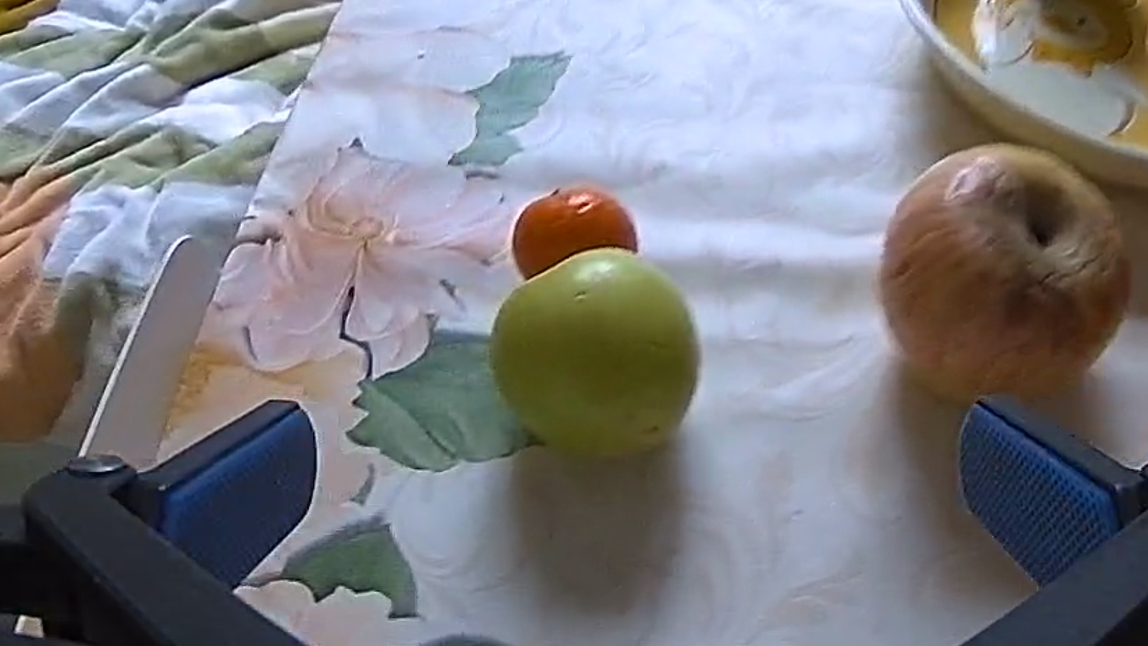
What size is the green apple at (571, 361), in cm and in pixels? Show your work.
True size ~ 5.1 cm
Edge pixels: (496, 381), (695, 331)
Size in pixels = sqrt((695 - 496)**2 + (381 - 331)**2) = 205 px
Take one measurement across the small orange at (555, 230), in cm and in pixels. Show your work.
True size ~ 3.4 cm
Edge pixels: (512, 242), (626, 212)
Size in pixels = sqrt((626 - 512)**2 + (242 - 212)**2) = 118 px
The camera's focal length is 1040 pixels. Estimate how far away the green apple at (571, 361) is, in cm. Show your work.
Distance = focal length * true size / size in pixels = 1040 * 5.1 / 205 = 25.9 cm
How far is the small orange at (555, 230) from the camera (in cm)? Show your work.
Distance = focal length * true size / size in pixels = 1040 * 3.4 / 118 = 30.0 cm
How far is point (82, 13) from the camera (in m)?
0.787
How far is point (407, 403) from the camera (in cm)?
28.7
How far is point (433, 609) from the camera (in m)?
0.241
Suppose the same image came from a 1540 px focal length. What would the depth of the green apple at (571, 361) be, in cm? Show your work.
Distance = focal length * true size / size in pixels = 1540 * 5.1 / 205 = 38.3 cm
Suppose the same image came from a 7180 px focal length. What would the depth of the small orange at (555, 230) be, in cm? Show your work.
Distance = focal length * true size / size in pixels = 7180 * 3.4 / 118 = 206.9 cm
